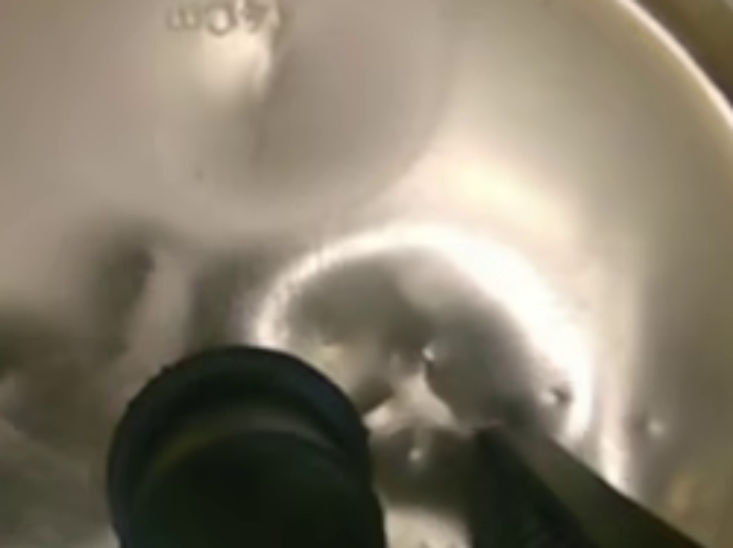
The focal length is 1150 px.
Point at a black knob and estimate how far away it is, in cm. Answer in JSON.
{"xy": [247, 511], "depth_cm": 10.7}
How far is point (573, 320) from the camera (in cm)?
13.2
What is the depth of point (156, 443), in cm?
11.5
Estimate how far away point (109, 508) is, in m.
0.128
